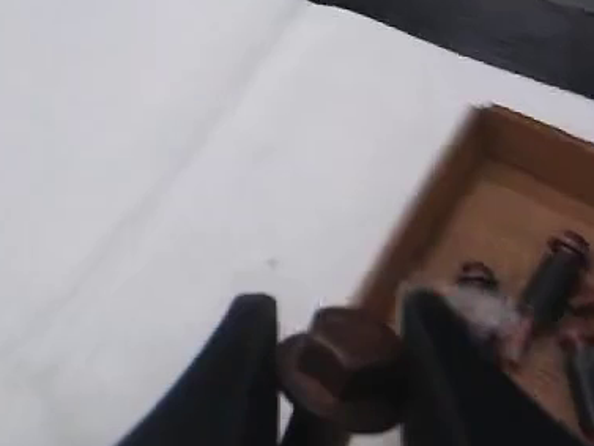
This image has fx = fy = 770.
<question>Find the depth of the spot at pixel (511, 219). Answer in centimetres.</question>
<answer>The spot at pixel (511, 219) has a depth from the camera of 41.2 centimetres.</answer>
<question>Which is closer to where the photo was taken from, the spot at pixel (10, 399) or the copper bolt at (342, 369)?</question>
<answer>Of the two, the spot at pixel (10, 399) and the copper bolt at (342, 369), the one nearest the camera is the copper bolt at (342, 369).</answer>
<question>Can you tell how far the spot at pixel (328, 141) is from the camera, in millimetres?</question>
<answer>The camera sees the spot at pixel (328, 141) at a depth of 451 millimetres.</answer>
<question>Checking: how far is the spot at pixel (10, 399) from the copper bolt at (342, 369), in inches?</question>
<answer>A string stretched from the spot at pixel (10, 399) to the copper bolt at (342, 369) would measure 12.9 inches.</answer>
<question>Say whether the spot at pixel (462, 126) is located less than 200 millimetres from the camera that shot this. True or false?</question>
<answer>false</answer>
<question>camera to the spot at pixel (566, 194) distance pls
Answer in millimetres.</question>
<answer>From where the picture was taken, the spot at pixel (566, 194) is about 414 millimetres away.</answer>
